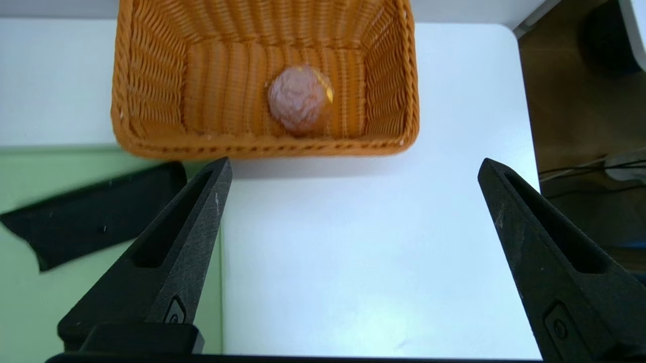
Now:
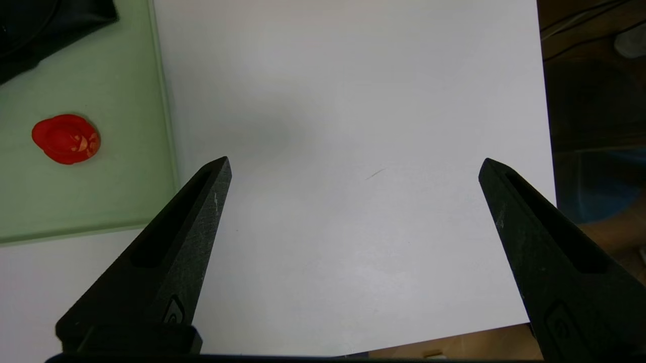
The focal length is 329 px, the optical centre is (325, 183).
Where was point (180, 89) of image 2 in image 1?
[236, 259]
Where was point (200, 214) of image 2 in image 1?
on the gripper
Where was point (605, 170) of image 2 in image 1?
hidden
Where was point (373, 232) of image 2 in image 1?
out of view
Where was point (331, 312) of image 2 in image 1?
out of view
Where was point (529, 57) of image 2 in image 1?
hidden
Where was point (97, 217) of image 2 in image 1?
out of view
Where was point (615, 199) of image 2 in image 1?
hidden
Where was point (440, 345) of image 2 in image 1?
out of view
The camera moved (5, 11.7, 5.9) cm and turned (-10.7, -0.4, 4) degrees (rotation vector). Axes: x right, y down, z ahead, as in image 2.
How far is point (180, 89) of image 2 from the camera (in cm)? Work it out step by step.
Match in image 1: (236, 259)
Lens distortion: small
Without the rotation = (236, 259) rotated by (10.7, 0.4, -4) degrees = (244, 202)
Shift in y = 202 - 89 = 113 px
Pixels from centre = 202 - 183 = 19 px
Depth = (focal length * move down - pixels from centre * move ahead) / shift = (329 * 11.7 - 19 * 5.9) / 113 = (3849.3 - 112.1) / 113 = 3737.2 / 113 = 33.1 cm
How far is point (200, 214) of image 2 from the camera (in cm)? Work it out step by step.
Match in image 1: it moves with the camera, so can't triangulate
Depth by eye: about 9.2 cm
